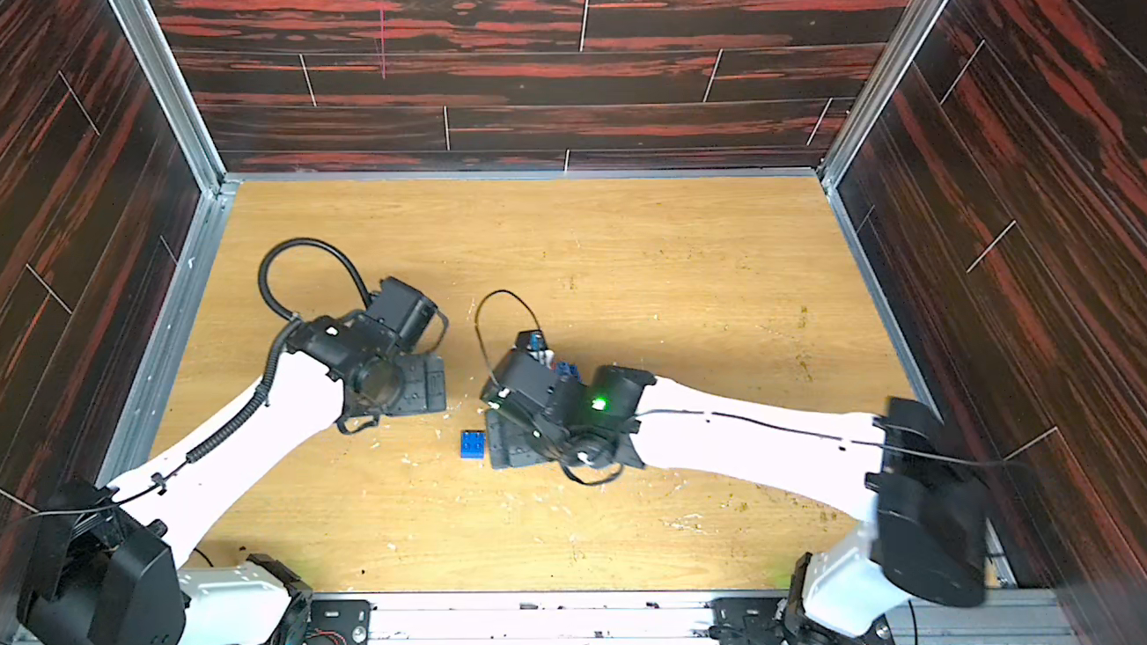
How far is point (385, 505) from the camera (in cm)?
85.3
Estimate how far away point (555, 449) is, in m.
0.626
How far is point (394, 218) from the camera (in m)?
1.165
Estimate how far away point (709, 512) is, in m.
0.844
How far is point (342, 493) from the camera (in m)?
0.868
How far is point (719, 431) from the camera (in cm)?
50.6
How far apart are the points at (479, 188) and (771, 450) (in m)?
0.811
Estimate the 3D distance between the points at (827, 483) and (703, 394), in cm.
11.0
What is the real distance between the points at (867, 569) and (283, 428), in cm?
47.7
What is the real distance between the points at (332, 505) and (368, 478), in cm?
5.7
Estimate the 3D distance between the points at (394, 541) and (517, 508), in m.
0.163
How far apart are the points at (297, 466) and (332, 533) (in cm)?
10.4
